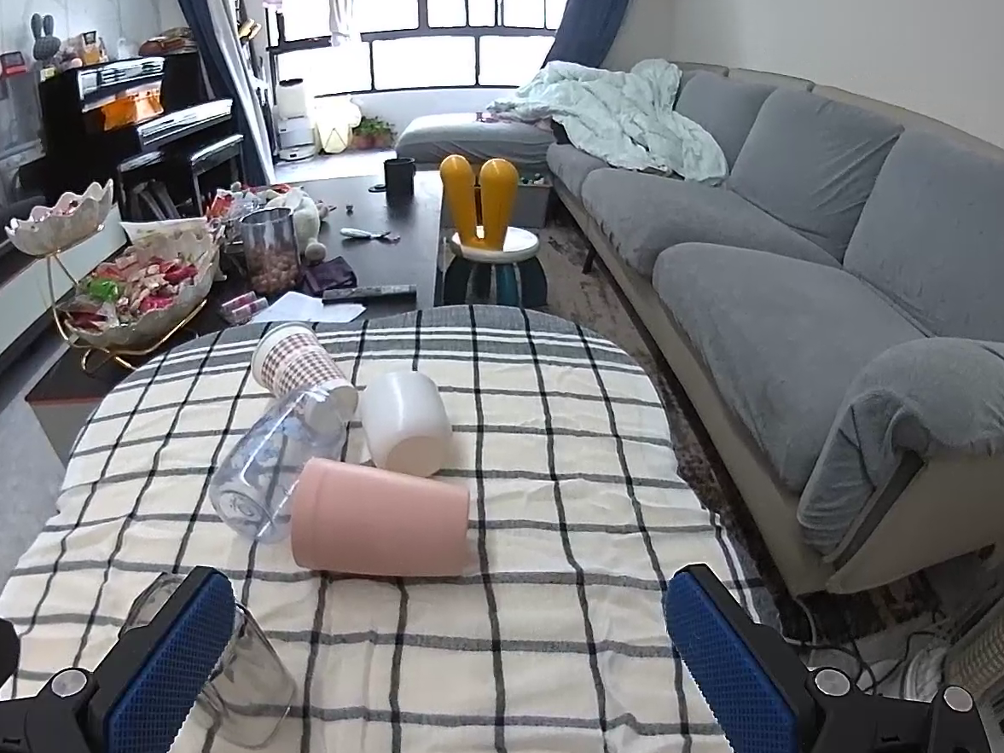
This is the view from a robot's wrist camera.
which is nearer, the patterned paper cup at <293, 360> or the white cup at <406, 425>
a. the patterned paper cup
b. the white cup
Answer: b
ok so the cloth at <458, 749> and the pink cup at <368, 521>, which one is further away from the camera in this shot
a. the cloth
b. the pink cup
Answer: b
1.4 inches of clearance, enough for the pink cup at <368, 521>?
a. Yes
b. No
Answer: b
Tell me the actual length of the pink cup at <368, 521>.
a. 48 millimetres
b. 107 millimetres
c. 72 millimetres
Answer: b
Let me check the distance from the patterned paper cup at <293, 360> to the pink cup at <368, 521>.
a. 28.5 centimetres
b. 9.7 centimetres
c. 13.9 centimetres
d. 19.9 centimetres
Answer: d
